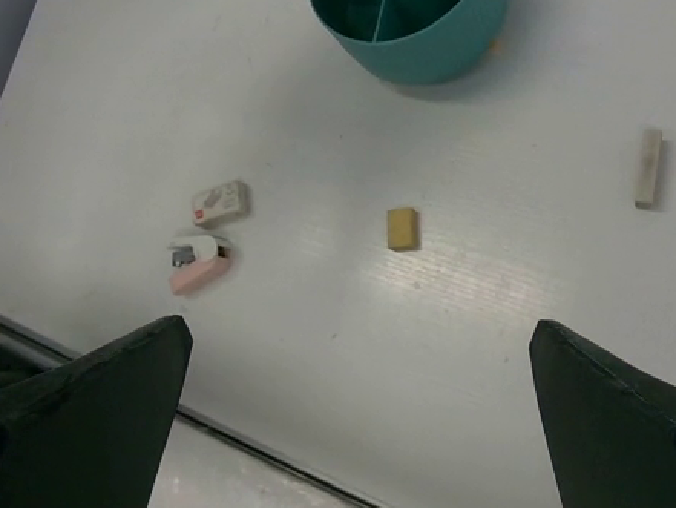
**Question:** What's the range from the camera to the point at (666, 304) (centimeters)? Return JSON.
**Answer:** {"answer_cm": 40.4}

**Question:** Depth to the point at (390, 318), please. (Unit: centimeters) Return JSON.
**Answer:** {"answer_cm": 49.6}

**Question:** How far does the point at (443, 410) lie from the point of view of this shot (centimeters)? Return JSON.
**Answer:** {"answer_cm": 46.2}

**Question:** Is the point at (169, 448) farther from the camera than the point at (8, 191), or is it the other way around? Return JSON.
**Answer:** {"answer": "point at (8, 191)"}

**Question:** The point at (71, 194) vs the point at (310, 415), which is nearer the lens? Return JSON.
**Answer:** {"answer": "point at (310, 415)"}

